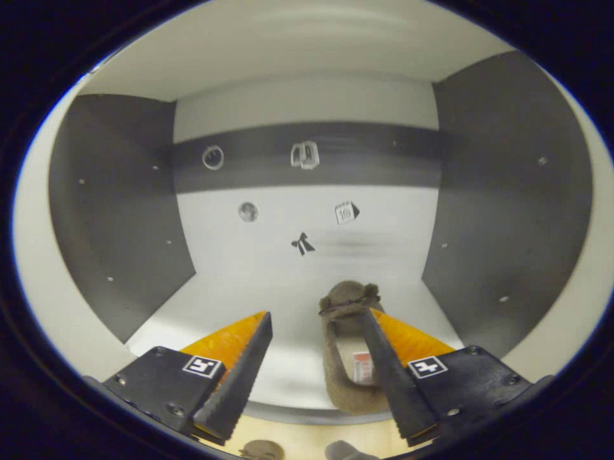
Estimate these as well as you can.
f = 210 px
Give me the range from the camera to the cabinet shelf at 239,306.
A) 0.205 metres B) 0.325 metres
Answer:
B
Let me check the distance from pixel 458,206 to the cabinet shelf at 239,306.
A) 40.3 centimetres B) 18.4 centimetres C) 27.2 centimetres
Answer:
A
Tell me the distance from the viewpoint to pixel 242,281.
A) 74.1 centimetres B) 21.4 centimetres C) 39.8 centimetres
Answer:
C
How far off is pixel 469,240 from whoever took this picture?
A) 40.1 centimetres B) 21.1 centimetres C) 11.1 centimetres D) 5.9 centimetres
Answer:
B
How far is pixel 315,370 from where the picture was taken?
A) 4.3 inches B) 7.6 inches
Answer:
B
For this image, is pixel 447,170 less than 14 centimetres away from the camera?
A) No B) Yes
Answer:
A
